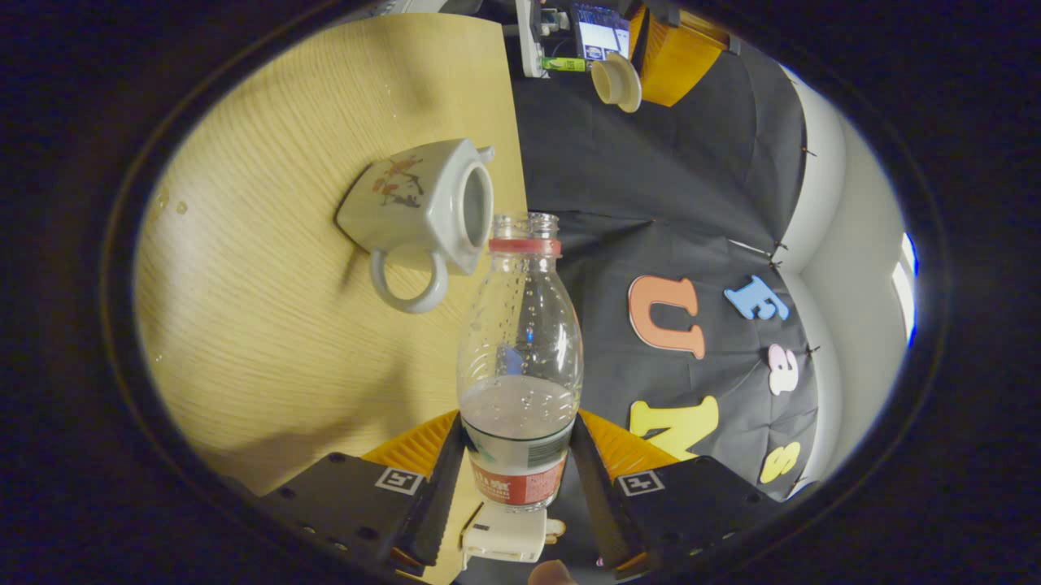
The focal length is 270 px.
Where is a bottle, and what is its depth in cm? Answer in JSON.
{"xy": [518, 368], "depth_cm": 9.9}
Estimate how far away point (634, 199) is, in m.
0.778
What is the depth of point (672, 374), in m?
0.608
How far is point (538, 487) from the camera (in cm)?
11.4
